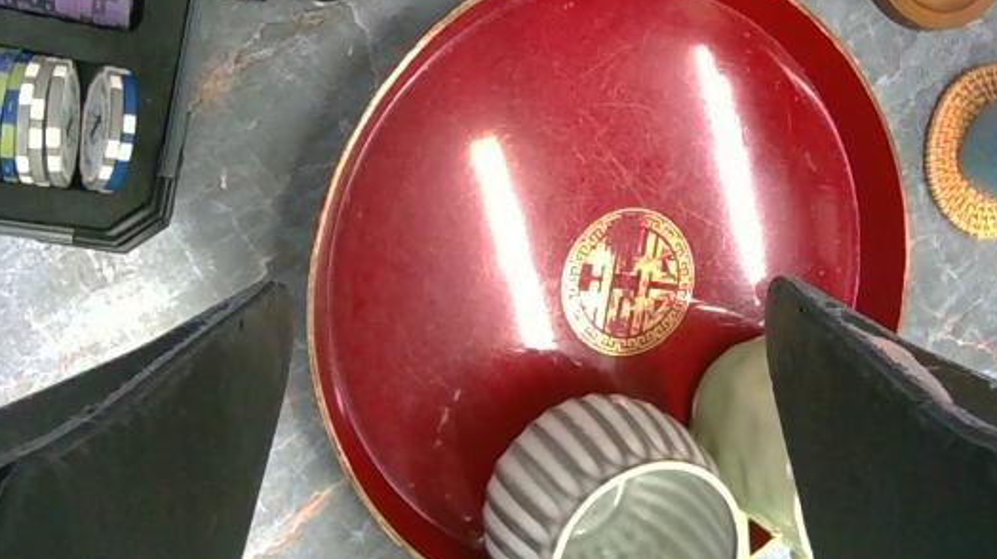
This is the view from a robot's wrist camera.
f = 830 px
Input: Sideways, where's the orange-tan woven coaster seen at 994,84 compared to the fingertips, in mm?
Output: right 266 mm
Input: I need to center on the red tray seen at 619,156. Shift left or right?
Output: right
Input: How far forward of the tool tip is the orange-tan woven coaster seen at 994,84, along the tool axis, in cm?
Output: about 26.2 cm
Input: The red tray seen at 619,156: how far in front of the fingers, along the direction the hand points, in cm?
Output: about 17.4 cm
